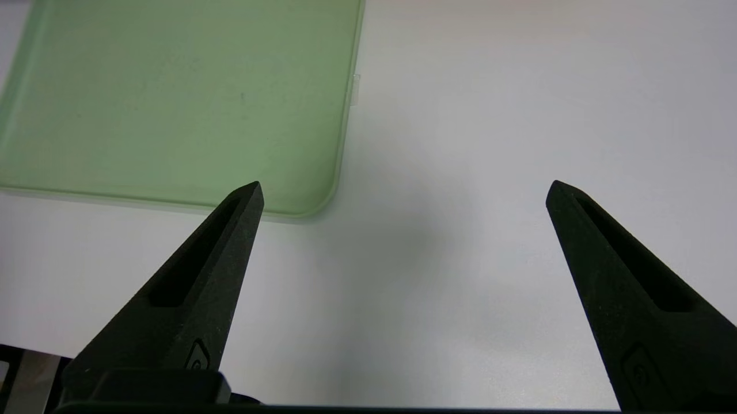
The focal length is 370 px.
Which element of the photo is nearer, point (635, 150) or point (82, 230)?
point (635, 150)

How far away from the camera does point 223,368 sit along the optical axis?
0.988 ft

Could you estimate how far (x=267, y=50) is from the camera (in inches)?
14.15

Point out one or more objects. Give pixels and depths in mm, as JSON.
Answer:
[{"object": "bench", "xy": [489, 144], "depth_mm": 304}]

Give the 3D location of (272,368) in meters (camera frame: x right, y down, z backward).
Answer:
(-0.079, 0.126, -0.294)

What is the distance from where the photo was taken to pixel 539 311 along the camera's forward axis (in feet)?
0.884

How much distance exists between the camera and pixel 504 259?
0.282 meters

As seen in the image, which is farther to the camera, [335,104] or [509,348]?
[335,104]

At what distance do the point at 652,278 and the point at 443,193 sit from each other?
0.222m

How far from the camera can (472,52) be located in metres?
0.325

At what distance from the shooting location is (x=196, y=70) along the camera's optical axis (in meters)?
0.369

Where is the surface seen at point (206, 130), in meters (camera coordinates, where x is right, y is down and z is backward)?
(-0.155, -0.075, -0.351)

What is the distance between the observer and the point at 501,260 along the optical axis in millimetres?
282

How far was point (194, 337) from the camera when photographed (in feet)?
0.241

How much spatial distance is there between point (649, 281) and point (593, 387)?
22.2 centimetres

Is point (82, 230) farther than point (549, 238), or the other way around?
point (82, 230)

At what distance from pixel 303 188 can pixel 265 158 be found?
47mm

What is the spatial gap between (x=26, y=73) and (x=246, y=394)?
0.427 meters
